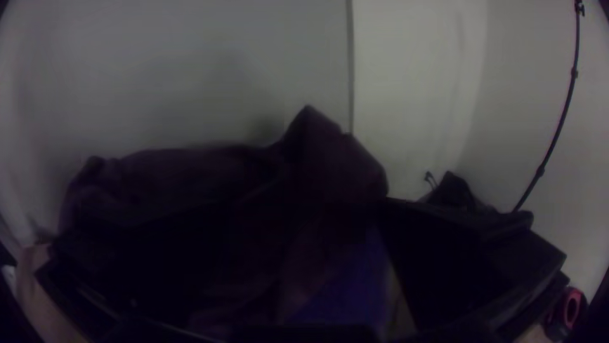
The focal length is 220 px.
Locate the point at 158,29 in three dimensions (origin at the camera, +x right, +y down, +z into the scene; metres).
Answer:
(-0.308, -0.243, 0.331)

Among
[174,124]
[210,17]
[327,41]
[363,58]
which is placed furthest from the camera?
[363,58]

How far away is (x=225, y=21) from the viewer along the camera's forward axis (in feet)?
1.275

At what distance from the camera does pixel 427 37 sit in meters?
0.618

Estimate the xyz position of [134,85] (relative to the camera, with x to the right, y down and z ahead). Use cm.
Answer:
(-38.1, -13.4, 36.1)

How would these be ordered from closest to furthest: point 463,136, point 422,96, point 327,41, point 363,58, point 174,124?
point 174,124, point 327,41, point 363,58, point 422,96, point 463,136

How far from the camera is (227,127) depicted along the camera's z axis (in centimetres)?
51.4

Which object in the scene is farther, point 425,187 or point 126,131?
point 425,187

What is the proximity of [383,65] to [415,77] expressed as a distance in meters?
0.177

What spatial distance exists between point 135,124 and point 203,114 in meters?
0.181

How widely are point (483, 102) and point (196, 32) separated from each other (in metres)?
1.408

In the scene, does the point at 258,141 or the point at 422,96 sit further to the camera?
the point at 422,96

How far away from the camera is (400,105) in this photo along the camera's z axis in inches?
28.46

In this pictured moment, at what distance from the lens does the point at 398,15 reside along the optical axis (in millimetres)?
534

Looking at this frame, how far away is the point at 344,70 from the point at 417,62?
0.316 meters

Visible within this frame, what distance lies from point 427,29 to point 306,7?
463 millimetres

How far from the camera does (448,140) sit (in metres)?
1.022

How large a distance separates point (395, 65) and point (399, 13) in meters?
0.176

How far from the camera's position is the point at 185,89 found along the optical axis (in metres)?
0.425

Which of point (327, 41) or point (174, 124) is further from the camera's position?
point (327, 41)

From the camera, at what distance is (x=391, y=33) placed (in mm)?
560

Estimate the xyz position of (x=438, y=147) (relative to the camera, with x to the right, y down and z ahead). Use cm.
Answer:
(70.3, 1.1, 100.1)

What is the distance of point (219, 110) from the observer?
48.6 cm
